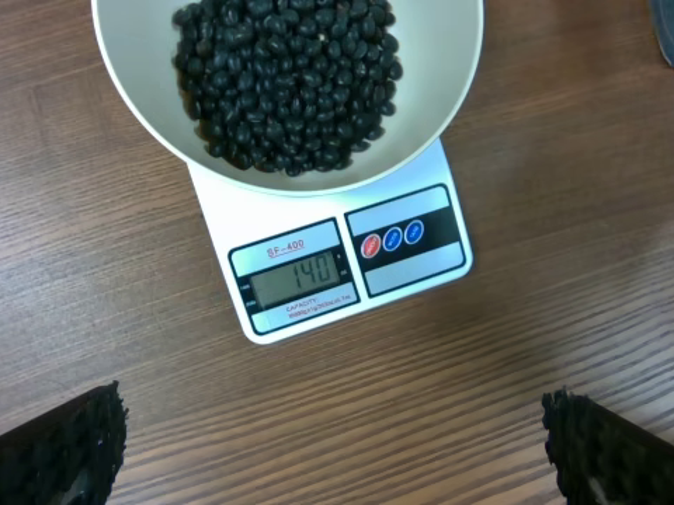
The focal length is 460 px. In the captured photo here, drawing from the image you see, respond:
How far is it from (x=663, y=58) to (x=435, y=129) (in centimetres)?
25.0

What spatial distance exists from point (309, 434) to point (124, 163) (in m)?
0.209

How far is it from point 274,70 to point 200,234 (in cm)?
11.3

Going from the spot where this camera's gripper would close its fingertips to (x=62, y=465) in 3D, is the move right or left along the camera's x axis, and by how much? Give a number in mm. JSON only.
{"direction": "left", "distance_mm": 47}

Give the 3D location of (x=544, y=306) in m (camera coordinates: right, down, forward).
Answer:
(0.146, 0.038, 0.317)

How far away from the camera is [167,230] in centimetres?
28.9

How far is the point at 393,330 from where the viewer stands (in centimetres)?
30.5

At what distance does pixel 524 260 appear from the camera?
1.034 feet

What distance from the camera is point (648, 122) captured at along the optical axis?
326 millimetres

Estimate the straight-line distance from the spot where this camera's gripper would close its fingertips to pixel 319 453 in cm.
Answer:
22.7

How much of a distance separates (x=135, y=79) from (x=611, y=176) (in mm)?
312

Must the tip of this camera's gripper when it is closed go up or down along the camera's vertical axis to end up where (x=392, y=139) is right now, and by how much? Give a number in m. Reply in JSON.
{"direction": "up", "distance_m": 0.096}

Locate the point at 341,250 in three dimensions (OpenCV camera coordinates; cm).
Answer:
(0.3, -0.1, 28.1)

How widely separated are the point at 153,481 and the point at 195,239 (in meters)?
0.156

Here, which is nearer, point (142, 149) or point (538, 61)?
point (142, 149)

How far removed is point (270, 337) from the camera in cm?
28.0

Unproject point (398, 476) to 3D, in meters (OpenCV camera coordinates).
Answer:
(0.041, 0.151, 0.305)

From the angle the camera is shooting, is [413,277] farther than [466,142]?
No

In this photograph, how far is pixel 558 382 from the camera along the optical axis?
31.8 centimetres

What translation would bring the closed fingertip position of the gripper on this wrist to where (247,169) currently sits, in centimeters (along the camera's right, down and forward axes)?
(-4.8, -7.8, 14.6)

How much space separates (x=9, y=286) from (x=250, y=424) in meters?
0.170

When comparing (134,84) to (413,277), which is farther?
(413,277)

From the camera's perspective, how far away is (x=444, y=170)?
0.286 m

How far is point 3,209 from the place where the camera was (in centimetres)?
27.8

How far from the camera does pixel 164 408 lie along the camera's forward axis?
0.947 ft

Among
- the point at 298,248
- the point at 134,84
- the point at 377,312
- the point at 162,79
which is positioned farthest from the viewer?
the point at 377,312

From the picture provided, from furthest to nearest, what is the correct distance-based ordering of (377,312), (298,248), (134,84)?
(377,312) > (298,248) > (134,84)
